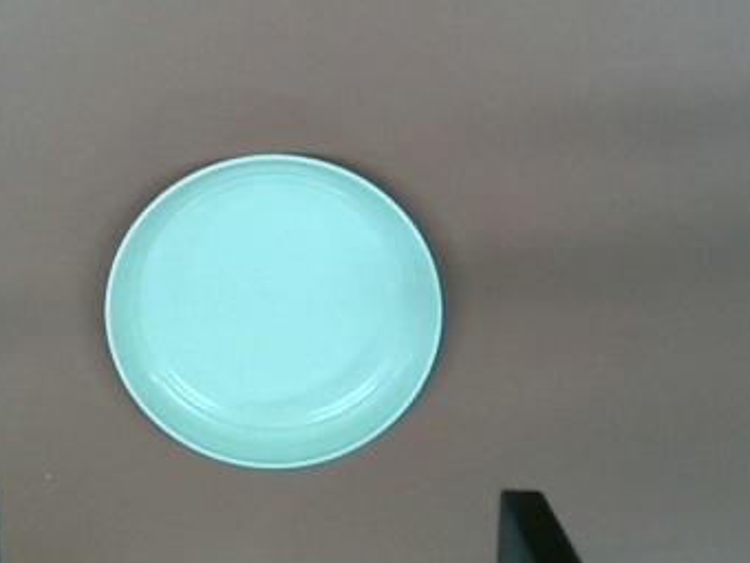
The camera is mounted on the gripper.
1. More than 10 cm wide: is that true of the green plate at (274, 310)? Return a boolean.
True
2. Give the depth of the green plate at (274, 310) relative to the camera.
524 mm.
